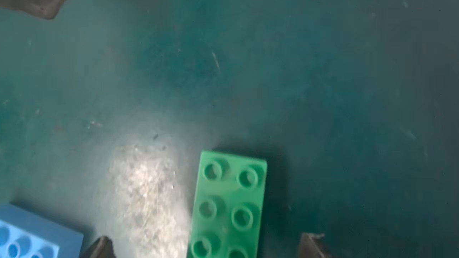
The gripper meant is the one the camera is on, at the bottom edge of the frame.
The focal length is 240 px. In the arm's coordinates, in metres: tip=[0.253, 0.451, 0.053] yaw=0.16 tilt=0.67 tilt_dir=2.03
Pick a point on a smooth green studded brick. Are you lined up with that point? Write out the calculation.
Smooth green studded brick: at (226, 238)
Spot straight below the gripper: (214, 242)
Offset right in the image: about 0.004 m
Offset up in the image: about 0.001 m
Image right, in the arm's axes = (cos(yaw), sin(yaw)) = (cos(0.16), sin(0.16)) = (0.987, 0.159)
Image up, in the arm's axes = (-sin(yaw), cos(yaw)) = (-0.159, 0.987)
Move = offset right * image right + offset up * image up = 0.004 * (0.987, 0.159) + 0.001 * (-0.159, 0.987) = (0.004, 0.002) m
Target = tip + move = (0.253, 0.451) + (0.004, 0.002) = (0.257, 0.453) m
Length of the move = sqrt(0.004^2 + 0.002^2) = 0.004 m
Lined up (within 0.02 m)? 0.004 < 0.02, so yes
